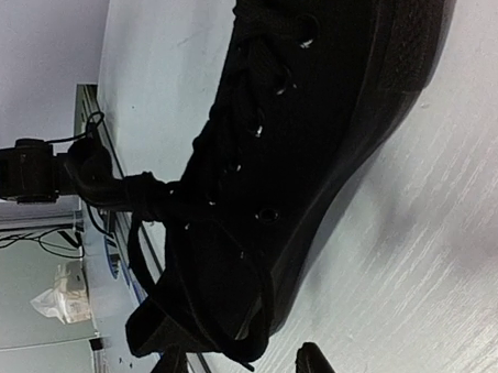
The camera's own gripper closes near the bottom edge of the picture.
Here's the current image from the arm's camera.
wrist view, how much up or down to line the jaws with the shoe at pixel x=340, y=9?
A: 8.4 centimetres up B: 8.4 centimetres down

A: 8.4 centimetres up

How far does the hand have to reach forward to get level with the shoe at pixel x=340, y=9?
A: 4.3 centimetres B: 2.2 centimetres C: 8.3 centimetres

A: 4.3 centimetres

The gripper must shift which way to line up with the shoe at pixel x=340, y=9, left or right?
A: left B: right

B: right

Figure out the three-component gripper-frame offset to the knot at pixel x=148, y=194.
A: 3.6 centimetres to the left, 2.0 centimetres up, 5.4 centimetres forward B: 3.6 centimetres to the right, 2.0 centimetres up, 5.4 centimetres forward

A: 3.6 centimetres to the left, 2.0 centimetres up, 5.4 centimetres forward

